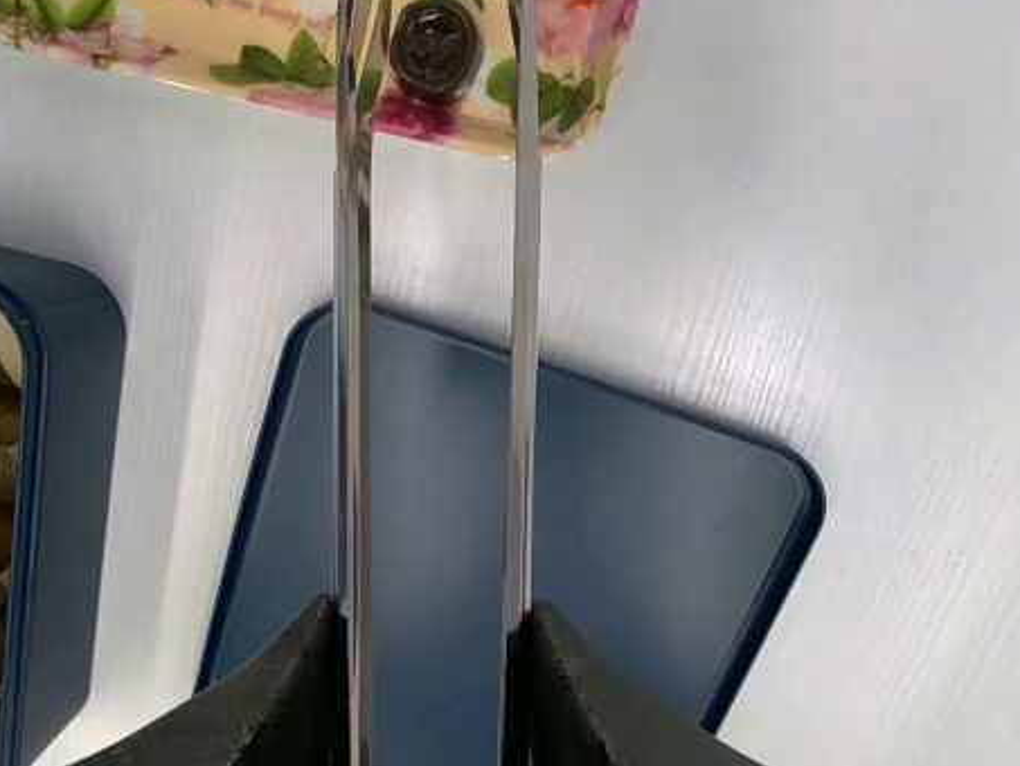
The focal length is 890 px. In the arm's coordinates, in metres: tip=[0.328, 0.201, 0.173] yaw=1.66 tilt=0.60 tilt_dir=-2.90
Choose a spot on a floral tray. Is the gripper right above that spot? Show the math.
Floral tray: at (242, 34)
Spot straight below the gripper: (486, 438)
Gap right in the picture ≈ -0.074 m
Gap up in the picture ≈ 0.122 m
Picture right, in the arm's axes = (cos(yaw), sin(yaw)) = (cos(1.66), sin(1.66)) = (-0.089, 0.996)
Picture up, in the arm's axes = (-sin(yaw), cos(yaw)) = (-0.996, -0.089)
Move = gap right × picture right + gap up × picture up = -0.074 × (-0.089, 0.996) + 0.122 × (-0.996, -0.089) = (-0.115, -0.085) m
Goal = tip + move = (0.328, 0.201) + (-0.115, -0.085) = (0.213, 0.116) m
Distance to move = √((-0.115)² + (-0.085)²) = 0.143 m
Lined up (within 0.02 m)? 0.143 ≥ 0.02, so no
